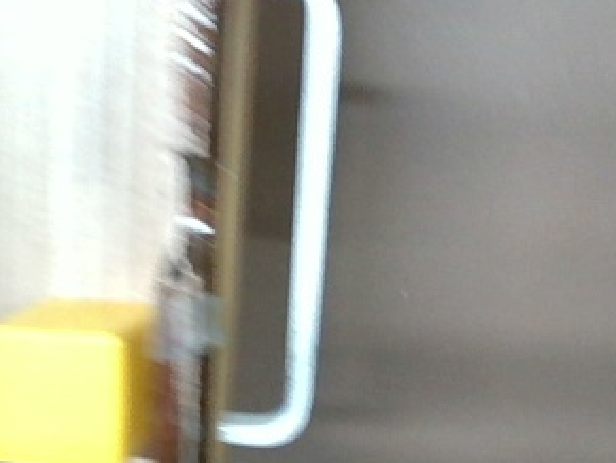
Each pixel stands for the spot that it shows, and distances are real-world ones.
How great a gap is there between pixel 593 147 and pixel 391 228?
0.105m

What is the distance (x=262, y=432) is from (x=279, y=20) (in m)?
0.214

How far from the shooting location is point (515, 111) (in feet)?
1.321

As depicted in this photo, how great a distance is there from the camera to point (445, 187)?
413 millimetres

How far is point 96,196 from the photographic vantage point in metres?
0.318

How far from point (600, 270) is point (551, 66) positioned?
0.102m

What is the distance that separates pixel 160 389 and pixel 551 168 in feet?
0.772

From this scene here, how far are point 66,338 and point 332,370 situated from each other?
0.623ft

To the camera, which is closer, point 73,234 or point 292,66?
point 73,234

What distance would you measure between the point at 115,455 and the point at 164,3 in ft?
0.536

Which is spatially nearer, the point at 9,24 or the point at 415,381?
the point at 9,24

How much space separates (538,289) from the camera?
413mm

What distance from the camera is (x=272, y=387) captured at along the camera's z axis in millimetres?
443

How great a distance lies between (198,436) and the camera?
27.2 cm

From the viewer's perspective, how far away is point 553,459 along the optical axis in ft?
1.392

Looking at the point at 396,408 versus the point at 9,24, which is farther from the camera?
the point at 396,408

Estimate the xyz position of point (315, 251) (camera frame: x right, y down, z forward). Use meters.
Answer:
(0.003, 0.007, 0.292)

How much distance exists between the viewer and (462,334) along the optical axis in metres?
0.422

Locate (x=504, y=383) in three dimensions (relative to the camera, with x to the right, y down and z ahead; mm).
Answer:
(100, 78, 423)

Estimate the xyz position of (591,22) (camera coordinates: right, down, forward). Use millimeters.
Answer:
(134, -99, 392)

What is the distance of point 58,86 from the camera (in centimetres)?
31.2
